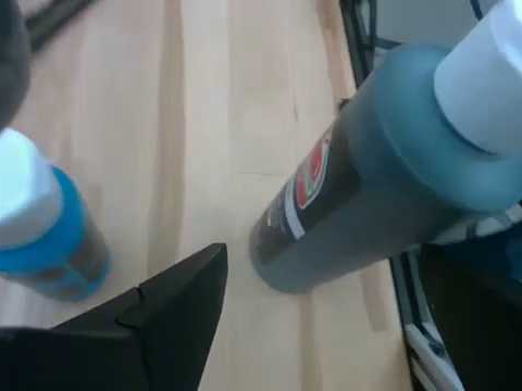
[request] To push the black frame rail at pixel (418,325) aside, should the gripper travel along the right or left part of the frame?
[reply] Right
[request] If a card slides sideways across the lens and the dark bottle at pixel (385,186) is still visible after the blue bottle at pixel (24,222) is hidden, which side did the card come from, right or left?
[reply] Left
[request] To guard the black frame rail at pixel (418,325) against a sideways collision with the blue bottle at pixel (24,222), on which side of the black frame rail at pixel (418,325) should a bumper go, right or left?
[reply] Left
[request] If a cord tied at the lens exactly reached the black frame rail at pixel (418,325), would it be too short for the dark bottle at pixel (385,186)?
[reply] No
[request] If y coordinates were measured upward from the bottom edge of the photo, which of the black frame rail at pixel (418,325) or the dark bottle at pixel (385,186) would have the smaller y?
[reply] The black frame rail
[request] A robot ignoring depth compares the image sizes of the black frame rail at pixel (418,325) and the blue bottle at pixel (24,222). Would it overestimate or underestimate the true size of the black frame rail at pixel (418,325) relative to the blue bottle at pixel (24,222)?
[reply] Underestimate
